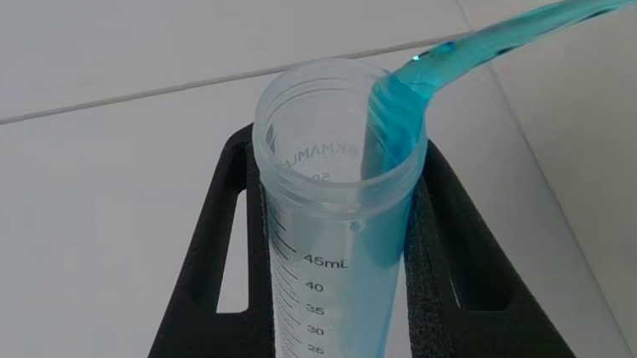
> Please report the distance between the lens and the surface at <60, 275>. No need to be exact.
It's roughly 13in from the lens.
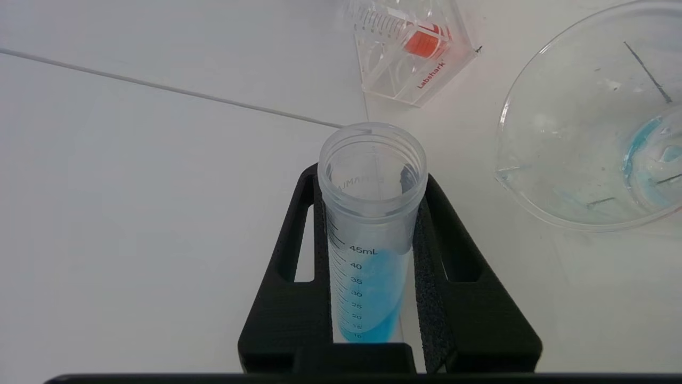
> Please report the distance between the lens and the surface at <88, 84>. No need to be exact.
It's roughly 13in from the lens.
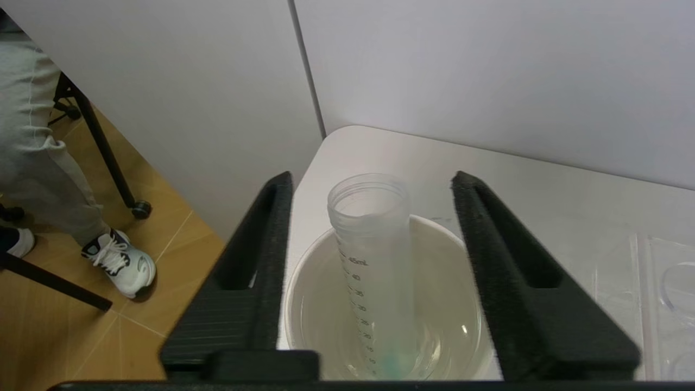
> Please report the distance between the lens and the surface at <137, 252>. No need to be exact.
It's roughly 46in from the lens.
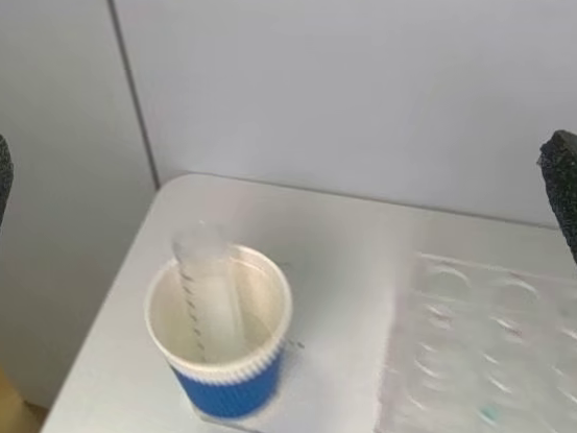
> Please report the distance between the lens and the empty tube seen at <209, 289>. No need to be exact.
It's roughly 16in from the lens.
